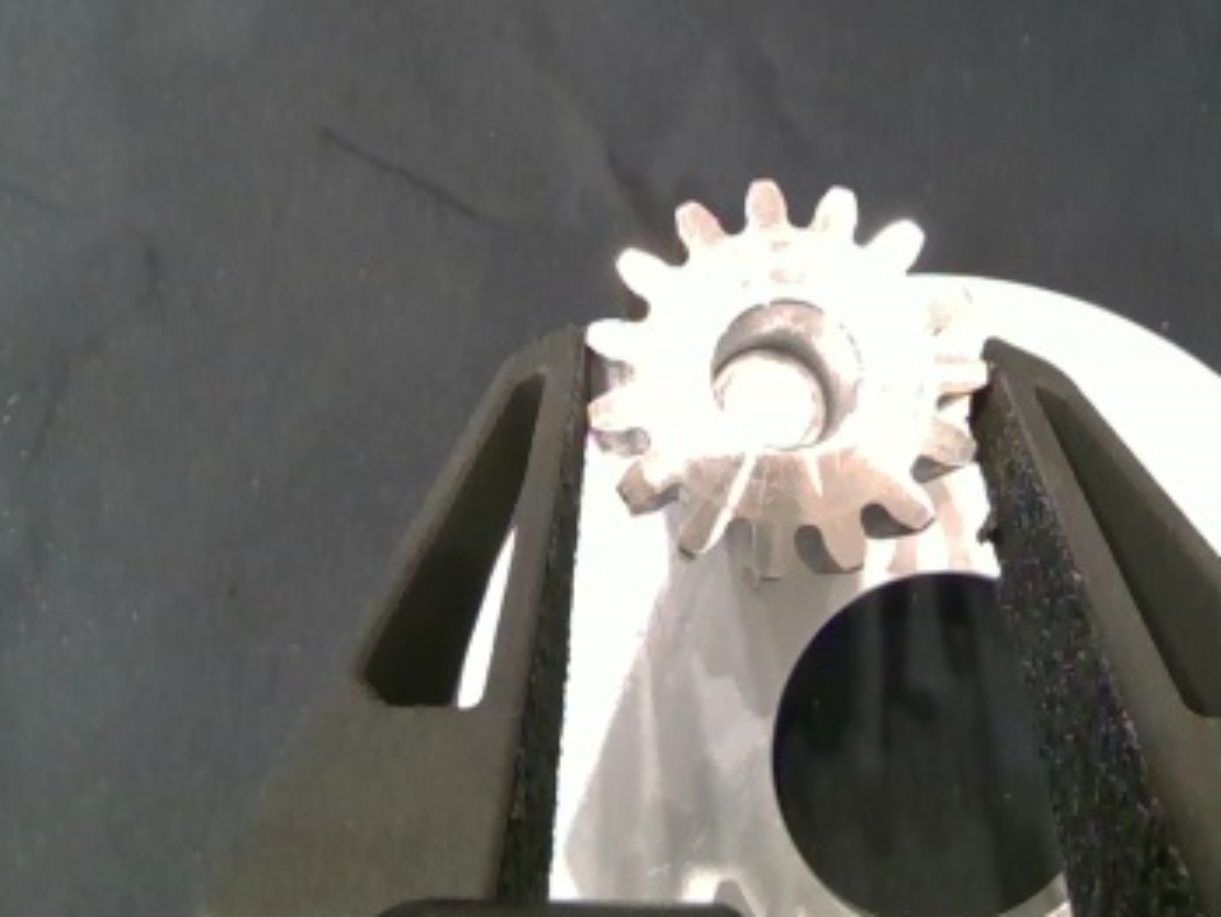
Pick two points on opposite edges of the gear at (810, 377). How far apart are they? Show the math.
Actual span ≈ 3.7 cm
Edge pixels: (612, 385), (986, 371)
Span in pixels = √((986 − 612)² + (385 − 371)²) = 374 px
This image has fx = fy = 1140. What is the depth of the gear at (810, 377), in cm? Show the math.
Depth = focal length × actual span ÷ span in pixels = 1140 × 3.7 ÷ 374 = 11.3 cm
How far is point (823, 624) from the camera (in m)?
0.168
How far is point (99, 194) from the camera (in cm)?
17.2
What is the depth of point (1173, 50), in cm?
19.0
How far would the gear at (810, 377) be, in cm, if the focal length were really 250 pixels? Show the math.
Depth = focal length × actual span ÷ span in pixels = 250 × 3.7 ÷ 374 = 2.5 cm
